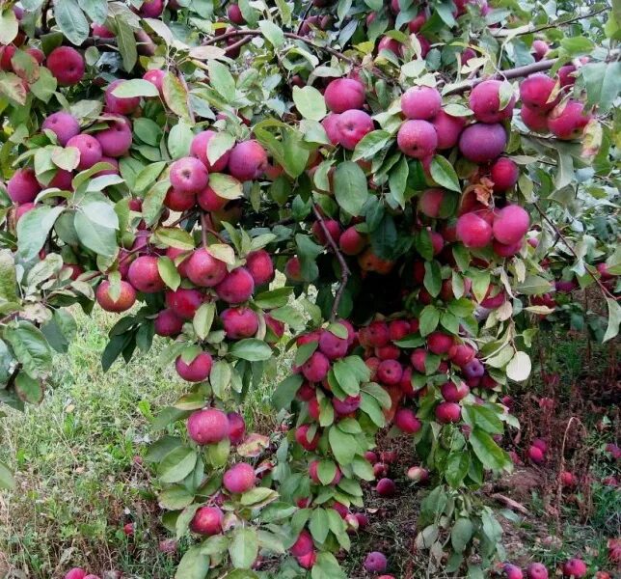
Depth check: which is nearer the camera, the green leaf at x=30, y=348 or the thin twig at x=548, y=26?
the green leaf
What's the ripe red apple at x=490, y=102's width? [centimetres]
6.7 cm
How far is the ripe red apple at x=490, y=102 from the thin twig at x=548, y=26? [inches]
26.7 in
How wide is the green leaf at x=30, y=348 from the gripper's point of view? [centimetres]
5.1 cm
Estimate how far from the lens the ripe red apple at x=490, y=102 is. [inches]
58.2 in
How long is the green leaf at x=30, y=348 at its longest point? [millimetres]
88 mm
